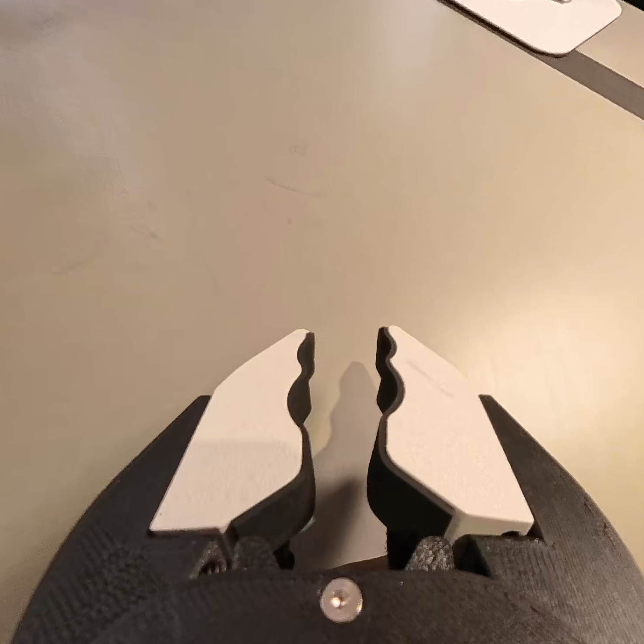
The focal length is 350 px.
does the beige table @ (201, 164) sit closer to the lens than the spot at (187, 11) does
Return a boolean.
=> True
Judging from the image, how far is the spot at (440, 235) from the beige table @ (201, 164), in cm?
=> 15.7 cm.
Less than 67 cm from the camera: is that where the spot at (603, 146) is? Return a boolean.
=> True
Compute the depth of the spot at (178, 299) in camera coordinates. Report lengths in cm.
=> 19.2 cm.
